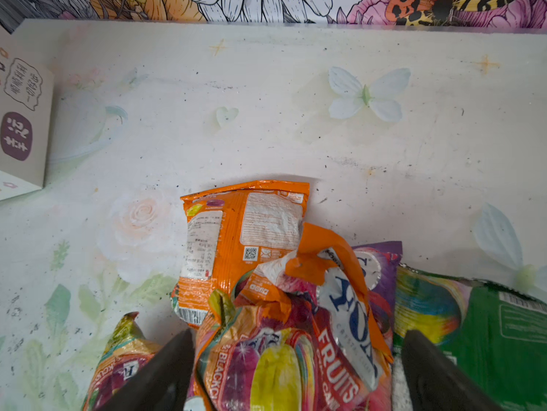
After exchanging the positions of the green packet at (497, 330) and the orange candy packet at (244, 220), would the camera see the orange candy packet at (244, 220) as the nearer of the two?

Yes.

Which way could the orange candy packet at (244, 220) slide in the image and risk hitting the green packet at (497, 330), right or left?

Right.

Assuming identical actual sizes, which would cover more pixels: the green packet at (497, 330) or the orange candy packet at (244, 220)?

The green packet.

If you flipped this picture across its horizontal axis, on which side of the orange candy packet at (244, 220) would the green packet at (497, 330) be: right or left?

Right.

If a printer prints this photo starting from its top edge, which of the orange candy packet at (244, 220) or the green packet at (497, 330) gets printed first?

The orange candy packet.

